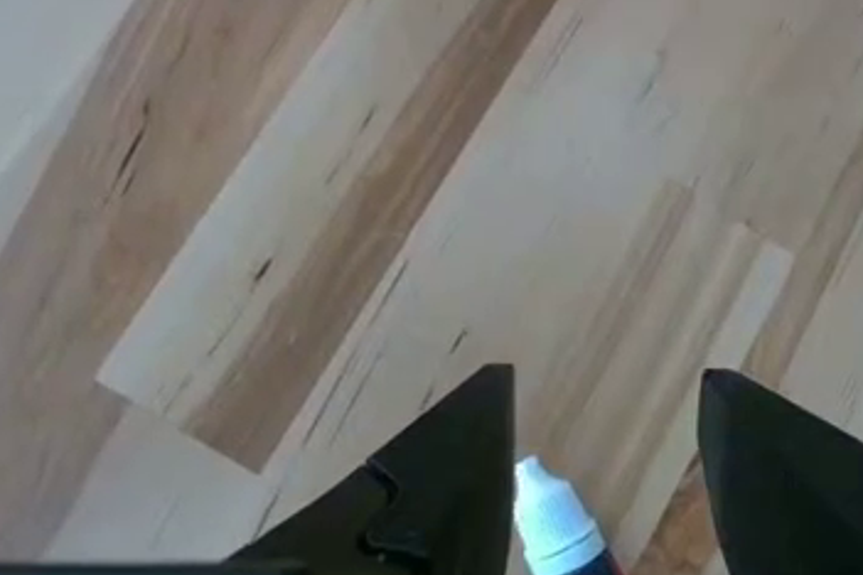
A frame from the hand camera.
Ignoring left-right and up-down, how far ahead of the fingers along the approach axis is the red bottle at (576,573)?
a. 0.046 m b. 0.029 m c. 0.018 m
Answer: a
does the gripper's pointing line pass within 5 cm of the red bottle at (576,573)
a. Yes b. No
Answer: b
